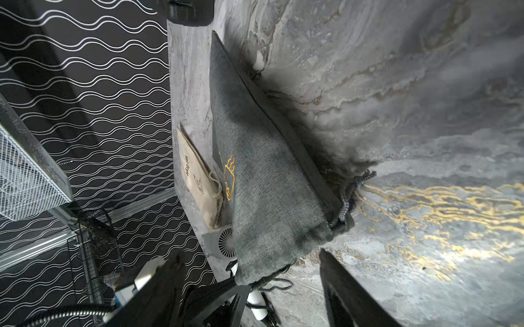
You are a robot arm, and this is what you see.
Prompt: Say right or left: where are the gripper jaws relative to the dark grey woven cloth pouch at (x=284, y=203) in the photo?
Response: left

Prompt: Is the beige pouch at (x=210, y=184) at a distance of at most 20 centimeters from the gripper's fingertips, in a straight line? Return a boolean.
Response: false

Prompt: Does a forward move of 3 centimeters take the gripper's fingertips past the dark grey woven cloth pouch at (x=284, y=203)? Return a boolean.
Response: false

